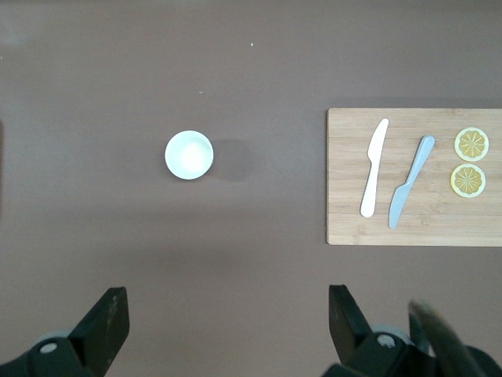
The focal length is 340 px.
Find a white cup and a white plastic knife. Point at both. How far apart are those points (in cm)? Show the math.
White cup: pixel (188, 154), depth ≈ 56.6 cm
White plastic knife: pixel (376, 144), depth ≈ 58.4 cm
Offset across the image ≈ 31.9 cm
Depth offset = 58.4 − 56.6 = 1.8 cm
Total distance = √(offset across the image² + depth offset²) = √(31.9² + 1.8²) = 32.0 cm
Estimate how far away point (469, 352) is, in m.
0.094
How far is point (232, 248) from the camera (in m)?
0.607
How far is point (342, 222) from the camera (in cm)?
58.9
